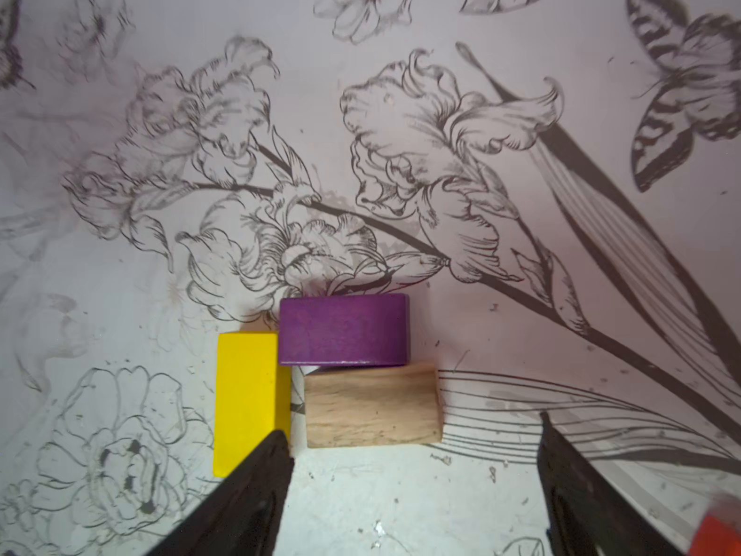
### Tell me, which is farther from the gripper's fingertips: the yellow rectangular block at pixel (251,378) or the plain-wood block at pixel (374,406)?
the yellow rectangular block

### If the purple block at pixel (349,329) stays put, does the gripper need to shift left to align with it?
yes

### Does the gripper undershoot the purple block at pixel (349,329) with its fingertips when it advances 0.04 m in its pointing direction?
yes

